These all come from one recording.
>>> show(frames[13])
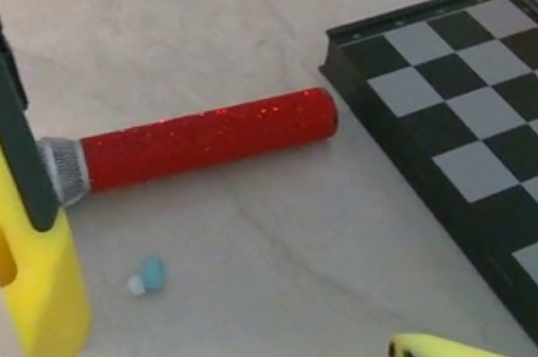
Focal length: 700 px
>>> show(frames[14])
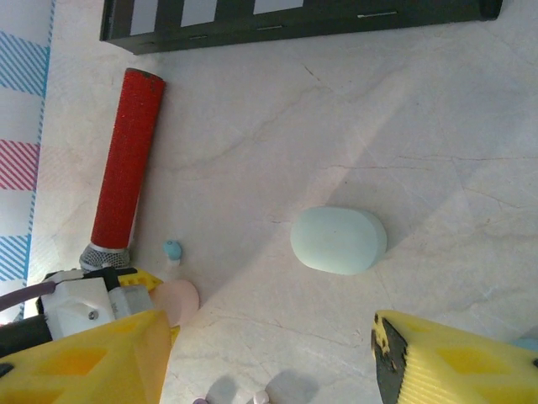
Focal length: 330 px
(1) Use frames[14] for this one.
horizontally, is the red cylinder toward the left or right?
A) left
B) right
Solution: A
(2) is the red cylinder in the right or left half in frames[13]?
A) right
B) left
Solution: B
